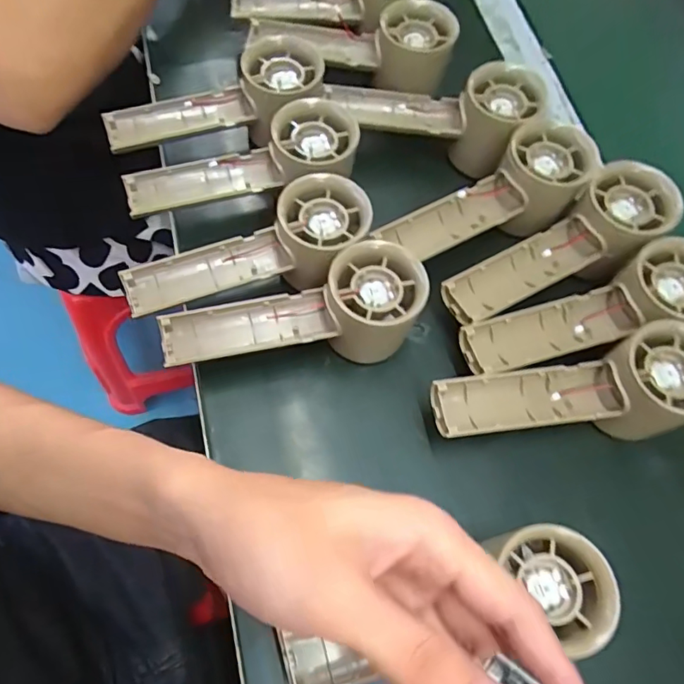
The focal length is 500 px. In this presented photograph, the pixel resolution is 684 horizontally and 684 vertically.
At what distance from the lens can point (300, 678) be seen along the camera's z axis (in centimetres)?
22.3

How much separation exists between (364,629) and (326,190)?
26.0cm

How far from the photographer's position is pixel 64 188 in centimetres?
57.3

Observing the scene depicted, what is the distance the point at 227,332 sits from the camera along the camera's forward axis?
0.30m

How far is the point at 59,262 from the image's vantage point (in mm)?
629

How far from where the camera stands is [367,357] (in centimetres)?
32.8

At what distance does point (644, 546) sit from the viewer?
0.33 m

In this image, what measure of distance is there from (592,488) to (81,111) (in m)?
0.56

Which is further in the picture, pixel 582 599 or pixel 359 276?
pixel 359 276

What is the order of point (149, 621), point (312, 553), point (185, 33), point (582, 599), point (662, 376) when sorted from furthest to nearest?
point (185, 33), point (149, 621), point (662, 376), point (582, 599), point (312, 553)

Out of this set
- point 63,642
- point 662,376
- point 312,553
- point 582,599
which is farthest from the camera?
point 63,642

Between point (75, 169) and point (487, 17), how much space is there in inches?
17.65

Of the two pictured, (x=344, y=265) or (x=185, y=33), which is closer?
(x=344, y=265)

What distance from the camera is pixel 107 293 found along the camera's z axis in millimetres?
669

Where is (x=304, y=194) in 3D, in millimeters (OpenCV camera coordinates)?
(-25, -91, 326)

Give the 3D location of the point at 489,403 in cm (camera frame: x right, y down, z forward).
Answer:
(8.6, 3.8, 30.4)

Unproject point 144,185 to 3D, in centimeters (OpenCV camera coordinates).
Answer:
(-13.6, -10.6, 34.4)

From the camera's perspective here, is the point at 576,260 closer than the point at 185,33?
Yes

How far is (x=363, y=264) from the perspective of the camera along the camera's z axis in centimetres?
31.1

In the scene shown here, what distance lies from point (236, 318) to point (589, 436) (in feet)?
0.78

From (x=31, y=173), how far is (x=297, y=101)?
1.204ft

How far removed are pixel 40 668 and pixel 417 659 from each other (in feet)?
1.06

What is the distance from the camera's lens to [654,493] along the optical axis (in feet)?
1.07
